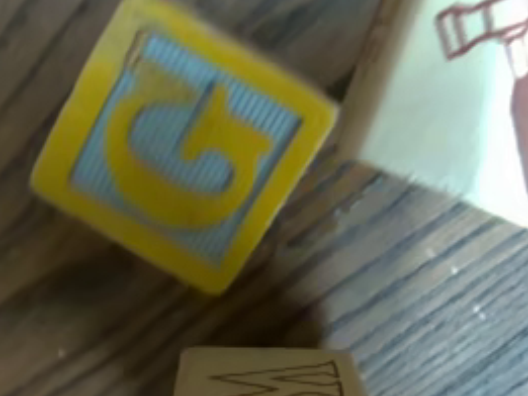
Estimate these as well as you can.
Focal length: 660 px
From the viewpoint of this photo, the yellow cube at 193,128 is 0.081 m away.
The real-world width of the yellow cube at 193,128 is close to 0.030 m.
